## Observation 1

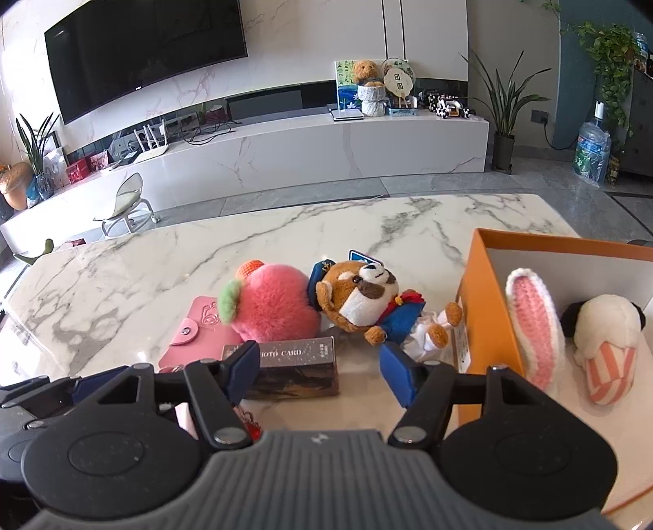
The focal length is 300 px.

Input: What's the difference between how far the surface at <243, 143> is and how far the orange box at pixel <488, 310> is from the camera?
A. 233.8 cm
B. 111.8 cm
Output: B. 111.8 cm
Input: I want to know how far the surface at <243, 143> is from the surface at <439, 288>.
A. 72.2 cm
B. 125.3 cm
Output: B. 125.3 cm
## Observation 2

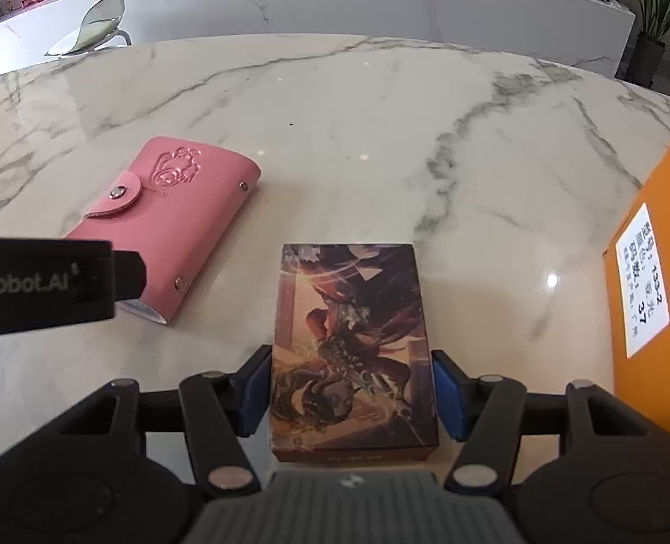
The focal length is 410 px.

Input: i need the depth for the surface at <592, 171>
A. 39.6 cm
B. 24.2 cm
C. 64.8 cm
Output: B. 24.2 cm
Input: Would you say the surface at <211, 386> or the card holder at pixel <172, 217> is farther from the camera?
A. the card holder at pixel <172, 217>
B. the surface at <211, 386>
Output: A. the card holder at pixel <172, 217>
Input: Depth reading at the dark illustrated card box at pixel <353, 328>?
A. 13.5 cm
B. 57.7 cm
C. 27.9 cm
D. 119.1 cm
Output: A. 13.5 cm
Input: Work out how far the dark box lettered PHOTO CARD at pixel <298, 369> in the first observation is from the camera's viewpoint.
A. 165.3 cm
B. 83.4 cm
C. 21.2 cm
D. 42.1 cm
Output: C. 21.2 cm
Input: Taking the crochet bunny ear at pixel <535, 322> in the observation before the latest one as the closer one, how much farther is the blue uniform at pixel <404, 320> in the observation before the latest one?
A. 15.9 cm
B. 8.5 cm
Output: B. 8.5 cm
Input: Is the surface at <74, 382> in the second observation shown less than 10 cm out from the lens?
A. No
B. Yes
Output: A. No
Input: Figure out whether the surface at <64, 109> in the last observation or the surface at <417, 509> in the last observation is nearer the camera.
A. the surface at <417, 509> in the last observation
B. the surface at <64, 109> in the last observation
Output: A. the surface at <417, 509> in the last observation
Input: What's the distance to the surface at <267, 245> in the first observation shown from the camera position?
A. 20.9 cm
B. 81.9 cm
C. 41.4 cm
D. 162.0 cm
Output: C. 41.4 cm
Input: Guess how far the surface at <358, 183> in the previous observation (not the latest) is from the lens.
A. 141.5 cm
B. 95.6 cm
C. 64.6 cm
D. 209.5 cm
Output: A. 141.5 cm
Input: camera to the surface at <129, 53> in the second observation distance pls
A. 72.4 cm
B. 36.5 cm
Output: B. 36.5 cm
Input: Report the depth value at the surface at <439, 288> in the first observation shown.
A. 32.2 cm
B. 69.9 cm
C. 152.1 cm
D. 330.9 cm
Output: A. 32.2 cm
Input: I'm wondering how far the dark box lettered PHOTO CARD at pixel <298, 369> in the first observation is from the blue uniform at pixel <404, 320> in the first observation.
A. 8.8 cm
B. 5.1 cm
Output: A. 8.8 cm
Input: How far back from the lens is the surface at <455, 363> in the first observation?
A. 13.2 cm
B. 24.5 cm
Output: B. 24.5 cm
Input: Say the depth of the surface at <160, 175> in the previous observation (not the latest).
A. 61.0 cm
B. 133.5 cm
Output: B. 133.5 cm
